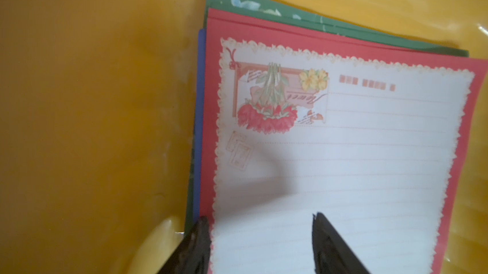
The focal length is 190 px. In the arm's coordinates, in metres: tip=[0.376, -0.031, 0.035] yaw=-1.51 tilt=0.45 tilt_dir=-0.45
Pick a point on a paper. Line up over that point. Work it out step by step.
Paper: pixel (336, 124)
Where the gripper would land: (257, 211)
Gap right in the image ≈ 0.045 m
Gap up in the image ≈ 0.043 m
Image right, in the arm's axes = (cos(yaw), sin(yaw)) = (cos(-1.51), sin(-1.51)) = (0.061, -0.998)
Image up, in the arm's axes = (-sin(yaw), cos(yaw)) = (0.998, 0.061)
Move = gap right * image right + gap up * image up = 0.045 * (0.061, -0.998) + 0.043 * (0.998, 0.061) = (0.046, -0.042) m
Target = tip + move = (0.376, -0.031) + (0.046, -0.042) = (0.422, -0.073) m
Length of the move = sqrt(0.046^2 + (-0.042)^2) = 0.062 m
Lined up to begin with (within 0.02 m)? 0.062 >= 0.02, so no
